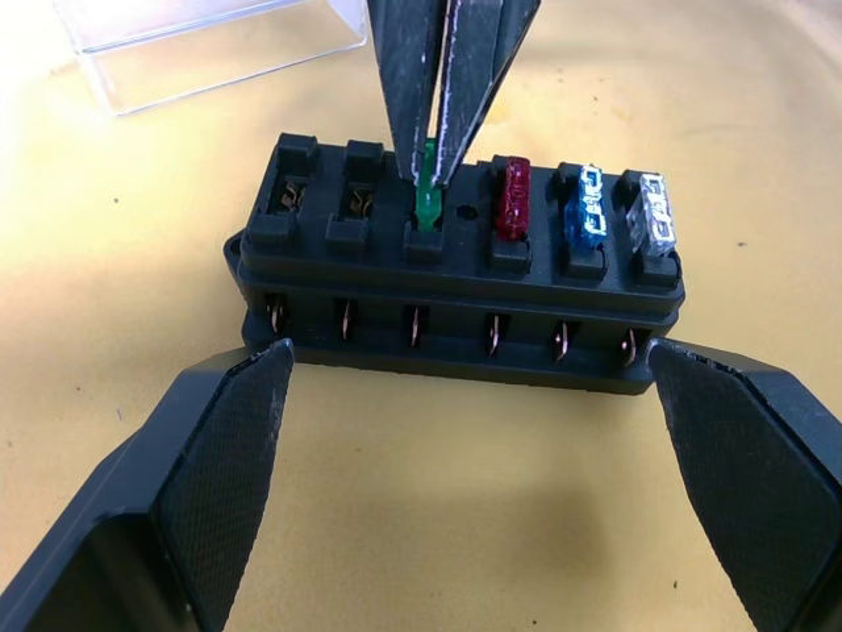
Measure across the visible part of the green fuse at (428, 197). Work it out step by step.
Real size ≈ 1.8 cm
Edge pixels: (428, 140), (428, 231)
Size in pixels = 231 - 140 = 91 px
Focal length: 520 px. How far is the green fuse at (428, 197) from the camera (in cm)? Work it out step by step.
Depth = focal length · real size / size in pixels = 520 · 1.8 / 91 = 10.3 cm
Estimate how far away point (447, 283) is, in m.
0.106
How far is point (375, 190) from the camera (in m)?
0.115
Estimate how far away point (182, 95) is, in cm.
17.2
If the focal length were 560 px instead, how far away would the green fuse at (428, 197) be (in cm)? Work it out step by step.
Depth = focal length · real size / size in pixels = 560 · 1.8 / 91 = 11.1 cm
